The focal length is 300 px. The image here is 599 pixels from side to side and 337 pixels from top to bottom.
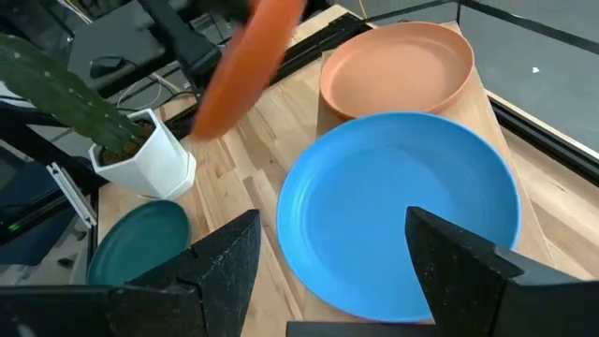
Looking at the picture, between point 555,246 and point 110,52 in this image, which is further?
point 110,52

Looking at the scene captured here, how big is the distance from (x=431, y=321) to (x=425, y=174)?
0.13m

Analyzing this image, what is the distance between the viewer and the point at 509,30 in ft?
5.85

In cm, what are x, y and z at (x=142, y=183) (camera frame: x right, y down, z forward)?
(-29.6, 2.5, 54.9)

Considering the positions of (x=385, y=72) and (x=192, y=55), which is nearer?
(x=385, y=72)

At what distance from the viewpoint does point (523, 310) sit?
55 mm

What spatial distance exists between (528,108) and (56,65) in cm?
174.4

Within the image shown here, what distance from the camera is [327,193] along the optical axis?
30.7 cm

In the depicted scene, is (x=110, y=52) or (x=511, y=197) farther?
(x=110, y=52)

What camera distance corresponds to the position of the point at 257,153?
2.007 ft

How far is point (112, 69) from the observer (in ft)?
2.98

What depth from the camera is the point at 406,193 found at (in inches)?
11.23

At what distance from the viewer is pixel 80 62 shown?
1.06m

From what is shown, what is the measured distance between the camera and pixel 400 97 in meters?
0.37

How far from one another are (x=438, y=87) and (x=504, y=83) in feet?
5.03

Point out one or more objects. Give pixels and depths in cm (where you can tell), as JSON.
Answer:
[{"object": "blue plate", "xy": [402, 220]}, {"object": "peach plate", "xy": [398, 65], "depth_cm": 41.0}]

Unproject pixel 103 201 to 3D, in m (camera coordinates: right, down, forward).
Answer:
(-0.459, 0.074, 0.682)

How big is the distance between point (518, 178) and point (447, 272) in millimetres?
248
